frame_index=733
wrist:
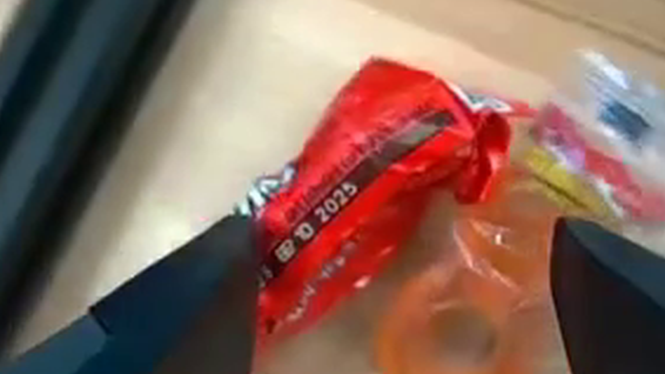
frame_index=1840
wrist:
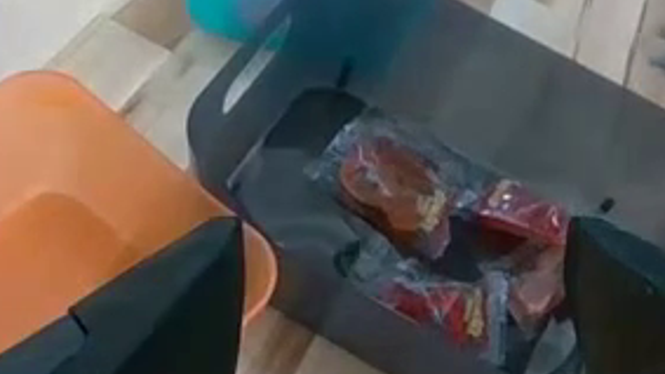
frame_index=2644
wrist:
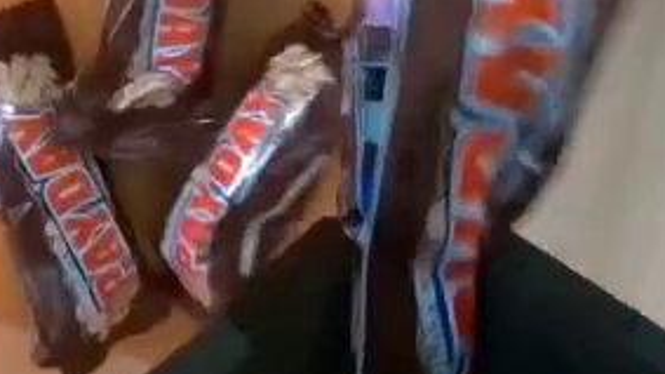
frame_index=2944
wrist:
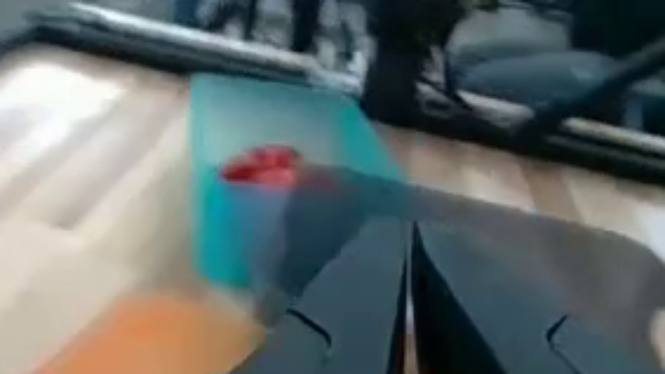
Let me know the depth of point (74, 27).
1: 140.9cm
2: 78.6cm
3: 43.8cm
2
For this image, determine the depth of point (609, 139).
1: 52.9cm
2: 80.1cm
2
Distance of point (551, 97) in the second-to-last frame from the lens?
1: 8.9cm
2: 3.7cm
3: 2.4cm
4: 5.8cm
1
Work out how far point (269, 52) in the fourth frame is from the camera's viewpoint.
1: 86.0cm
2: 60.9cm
1
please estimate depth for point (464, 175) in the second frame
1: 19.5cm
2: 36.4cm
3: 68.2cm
2
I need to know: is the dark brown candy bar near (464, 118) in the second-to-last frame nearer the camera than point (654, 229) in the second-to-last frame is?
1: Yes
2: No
1
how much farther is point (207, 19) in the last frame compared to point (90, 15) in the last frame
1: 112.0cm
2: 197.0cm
1
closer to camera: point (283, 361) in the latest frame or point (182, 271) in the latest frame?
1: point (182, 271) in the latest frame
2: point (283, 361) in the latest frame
2
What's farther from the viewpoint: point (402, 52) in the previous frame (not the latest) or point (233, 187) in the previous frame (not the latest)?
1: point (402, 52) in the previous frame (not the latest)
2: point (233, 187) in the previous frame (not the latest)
2
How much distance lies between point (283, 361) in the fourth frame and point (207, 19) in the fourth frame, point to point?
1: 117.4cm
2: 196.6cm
2
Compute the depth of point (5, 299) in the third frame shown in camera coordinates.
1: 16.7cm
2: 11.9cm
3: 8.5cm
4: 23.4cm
4
